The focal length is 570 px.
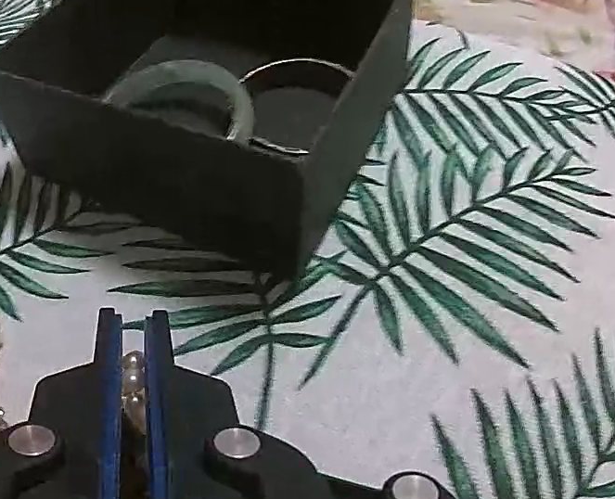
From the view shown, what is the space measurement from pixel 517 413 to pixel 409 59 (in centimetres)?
17.1

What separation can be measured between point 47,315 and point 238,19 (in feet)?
0.540

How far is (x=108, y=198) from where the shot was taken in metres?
0.200

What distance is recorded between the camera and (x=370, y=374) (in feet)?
0.565

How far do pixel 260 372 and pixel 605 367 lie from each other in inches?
4.61

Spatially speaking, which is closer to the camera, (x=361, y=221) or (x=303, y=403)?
(x=303, y=403)

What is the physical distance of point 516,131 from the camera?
0.237 meters

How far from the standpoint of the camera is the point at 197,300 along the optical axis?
18.6cm

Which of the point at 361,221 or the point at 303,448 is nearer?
the point at 303,448

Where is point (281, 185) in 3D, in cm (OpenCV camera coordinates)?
(-0.7, -1.7, 15.2)

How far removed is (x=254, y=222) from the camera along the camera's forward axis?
17.1 cm

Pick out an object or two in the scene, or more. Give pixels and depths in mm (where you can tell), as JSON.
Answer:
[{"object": "black box", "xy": [183, 175], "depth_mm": 168}, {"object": "silver bangle", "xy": [299, 70]}, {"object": "green bangle", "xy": [183, 92]}]

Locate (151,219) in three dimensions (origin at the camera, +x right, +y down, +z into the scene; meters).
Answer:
(-0.055, -0.011, 0.198)

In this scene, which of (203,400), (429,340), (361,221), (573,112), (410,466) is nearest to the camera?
(203,400)

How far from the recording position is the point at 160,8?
0.258 m

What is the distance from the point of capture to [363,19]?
23.3cm

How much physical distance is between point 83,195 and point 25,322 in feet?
0.187

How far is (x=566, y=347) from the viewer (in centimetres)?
17.7
